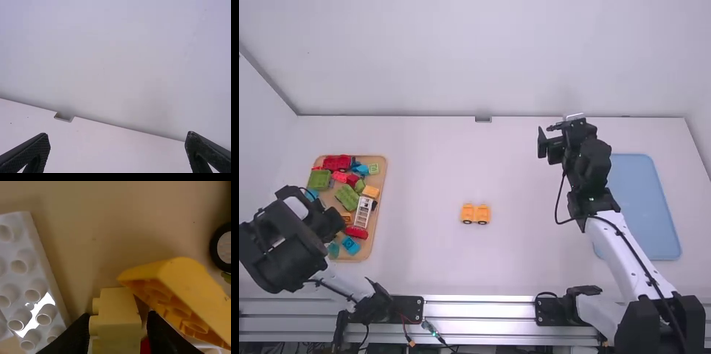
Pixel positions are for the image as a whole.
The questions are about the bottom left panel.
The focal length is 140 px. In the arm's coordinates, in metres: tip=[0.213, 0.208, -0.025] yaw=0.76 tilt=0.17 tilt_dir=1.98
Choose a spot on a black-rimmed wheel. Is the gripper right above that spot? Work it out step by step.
Black-rimmed wheel: at (224, 247)
Going straight down, the gripper lands at: (119, 319)
Gap right in the image ≈ 0.060 m
Gap up in the image ≈ 0.049 m
Image right, in the arm's axes = (cos(yaw), sin(yaw)) = (cos(0.76), sin(0.76)) = (0.725, 0.689)
Image up, in the arm's axes = (-sin(yaw), cos(yaw)) = (-0.689, 0.725)
Move = gap right * image right + gap up * image up = 0.060 * (0.725, 0.689) + 0.049 * (-0.689, 0.725) = (0.010, 0.077) m
Target = tip + move = (0.213, 0.208) + (0.010, 0.077) = (0.223, 0.285) m
Length of the move = sqrt(0.010^2 + 0.077^2) = 0.078 m
Lined up (within 0.02 m)? 0.078 >= 0.02, so no
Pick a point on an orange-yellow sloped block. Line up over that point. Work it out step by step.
Orange-yellow sloped block: at (194, 292)
Going straight down, the gripper lands at: (119, 319)
Gap right in the image ≈ 0.032 m
Gap up in the image ≈ 0.033 m
Image right, in the arm's axes = (cos(yaw), sin(yaw)) = (cos(0.76), sin(0.76)) = (0.725, 0.689)
Image up, in the arm's axes = (-sin(yaw), cos(yaw)) = (-0.689, 0.725)
Move = gap right * image right + gap up * image up = 0.032 * (0.725, 0.689) + 0.033 * (-0.689, 0.725) = (0.000, 0.046) m
Target = tip + move = (0.213, 0.208) + (0.000, 0.046) = (0.213, 0.254) m
Length of the move = sqrt(0.000^2 + 0.046^2) = 0.046 m
Lined up already (within 0.02 m)? 0.046 >= 0.02, so no
